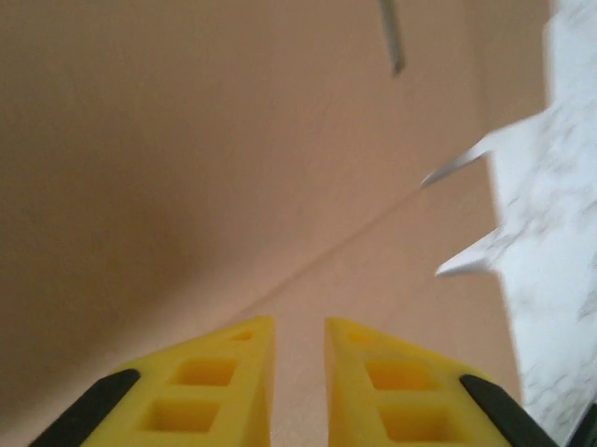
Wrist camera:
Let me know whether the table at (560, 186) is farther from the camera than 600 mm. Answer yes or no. No.
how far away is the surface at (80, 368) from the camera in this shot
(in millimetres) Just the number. 97
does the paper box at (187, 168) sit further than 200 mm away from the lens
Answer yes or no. No.
